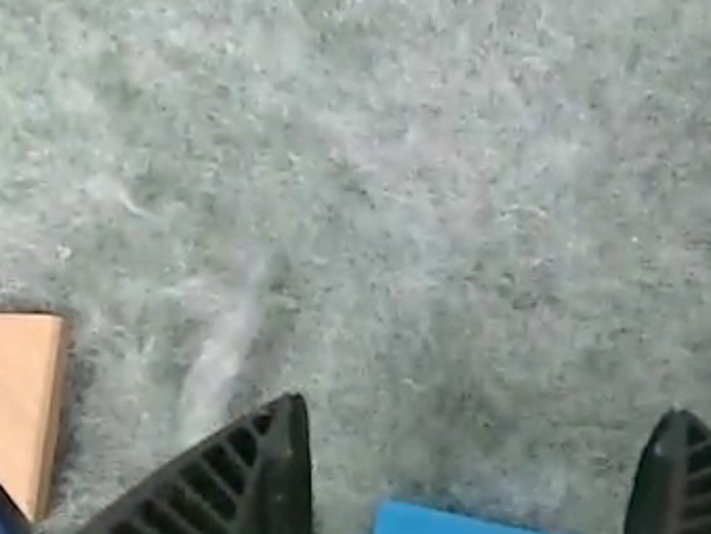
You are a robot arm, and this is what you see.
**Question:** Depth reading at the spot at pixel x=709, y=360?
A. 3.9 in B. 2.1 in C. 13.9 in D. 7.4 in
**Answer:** D.

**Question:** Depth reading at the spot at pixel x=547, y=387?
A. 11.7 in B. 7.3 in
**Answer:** B.

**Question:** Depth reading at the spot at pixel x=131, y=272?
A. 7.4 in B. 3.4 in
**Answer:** A.

